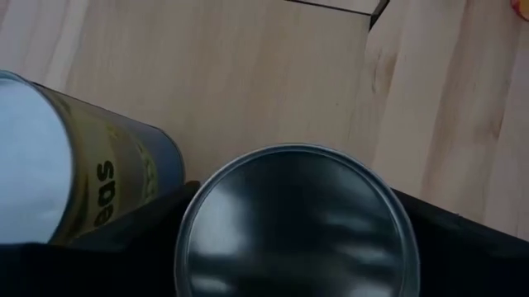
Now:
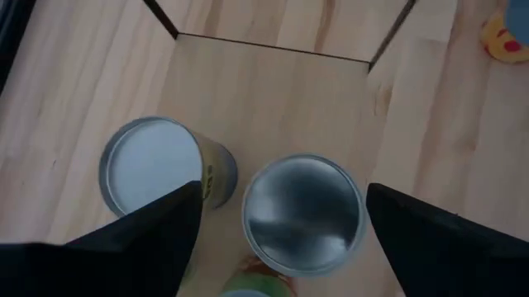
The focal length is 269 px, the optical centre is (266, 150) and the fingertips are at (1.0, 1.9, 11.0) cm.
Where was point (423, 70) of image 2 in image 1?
[436, 33]
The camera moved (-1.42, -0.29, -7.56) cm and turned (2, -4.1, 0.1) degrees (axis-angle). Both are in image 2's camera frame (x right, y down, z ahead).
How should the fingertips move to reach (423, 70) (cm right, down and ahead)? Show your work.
In image 1: (436, 33)
Lens distortion: small
Without the rotation = (436, 33) rotated by (-2, 4.1, -0.1) degrees = (461, 38)
Parallax in x = 461 - 423 = 38 px
Pixels from centre = 461 - 266 = 195 px
Depth = (focal length * move right - pixels from centre * move ahead) / parallax = (269 * (-1.42) - 195 * (-7.56)) / 38 = (-381.98 - (-1474.2)) / 38 = 1092.22 / 38 = 28.7 cm
Right of the camera ~ 17.0 cm
Down from the camera ~ -8.7 cm
Offset = (right, down, depth) - fingertips = (17.0, -8.7, 28.7) - (1.0, 1.9, 11.0) = (16.0, -10.6, 17.7) cm
Between the fingers? no
